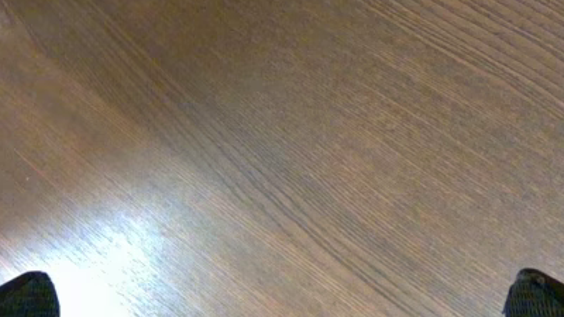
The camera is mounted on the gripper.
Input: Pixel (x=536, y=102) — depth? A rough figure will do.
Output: 0.28 m
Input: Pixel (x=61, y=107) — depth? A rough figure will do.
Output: 0.41 m
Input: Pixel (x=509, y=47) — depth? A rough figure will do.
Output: 0.28 m
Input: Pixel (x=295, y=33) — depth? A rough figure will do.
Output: 0.33 m
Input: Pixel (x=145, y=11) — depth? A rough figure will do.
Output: 0.37 m
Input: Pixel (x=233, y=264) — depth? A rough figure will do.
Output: 0.37 m
